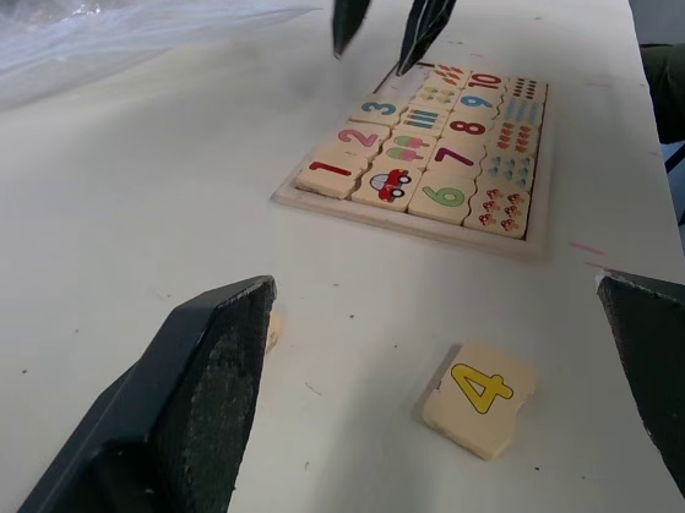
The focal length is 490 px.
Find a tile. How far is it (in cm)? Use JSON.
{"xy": [485, 386], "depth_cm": 15.9}
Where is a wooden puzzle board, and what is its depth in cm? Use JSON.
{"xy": [404, 86], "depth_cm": 33.8}
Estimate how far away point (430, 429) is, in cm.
15.2
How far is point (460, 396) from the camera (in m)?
0.156
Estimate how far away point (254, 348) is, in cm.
9.1
